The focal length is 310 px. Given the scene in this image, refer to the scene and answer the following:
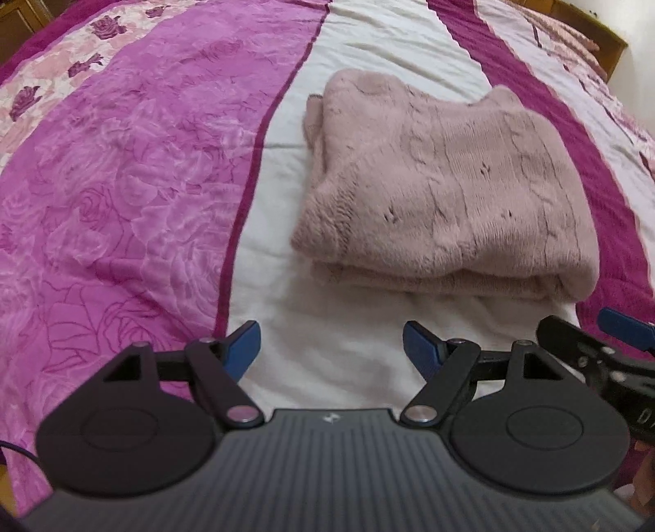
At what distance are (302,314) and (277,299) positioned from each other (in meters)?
0.019

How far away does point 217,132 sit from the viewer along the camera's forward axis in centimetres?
26.4

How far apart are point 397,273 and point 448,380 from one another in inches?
3.38

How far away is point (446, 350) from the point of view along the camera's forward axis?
3.82 inches

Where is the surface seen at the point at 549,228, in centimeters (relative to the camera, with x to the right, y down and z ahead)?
(12.9, -1.3, 14.7)

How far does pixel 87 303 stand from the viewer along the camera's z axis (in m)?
0.153

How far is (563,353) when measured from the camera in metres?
0.117

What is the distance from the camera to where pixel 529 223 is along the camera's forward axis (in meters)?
0.149

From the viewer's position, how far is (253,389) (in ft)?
0.529

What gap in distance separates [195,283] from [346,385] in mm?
114

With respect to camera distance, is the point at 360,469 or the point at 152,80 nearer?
the point at 360,469

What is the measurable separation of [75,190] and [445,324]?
0.337 meters

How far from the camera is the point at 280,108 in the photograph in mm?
291

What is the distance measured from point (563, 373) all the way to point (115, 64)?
68.8 cm

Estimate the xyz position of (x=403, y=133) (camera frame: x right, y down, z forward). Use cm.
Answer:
(5.1, -8.4, 20.3)

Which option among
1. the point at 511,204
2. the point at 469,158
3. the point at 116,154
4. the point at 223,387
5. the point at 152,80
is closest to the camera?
the point at 223,387

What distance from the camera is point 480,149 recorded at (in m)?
0.193

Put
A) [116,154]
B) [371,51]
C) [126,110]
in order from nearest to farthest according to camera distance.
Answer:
1. [116,154]
2. [126,110]
3. [371,51]

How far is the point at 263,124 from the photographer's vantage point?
0.272 meters

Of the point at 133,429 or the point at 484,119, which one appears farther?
the point at 484,119

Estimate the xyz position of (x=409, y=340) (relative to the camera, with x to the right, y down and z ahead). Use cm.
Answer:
(3.5, 4.0, 13.1)

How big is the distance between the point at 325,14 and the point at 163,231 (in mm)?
621

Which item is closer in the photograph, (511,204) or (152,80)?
(511,204)
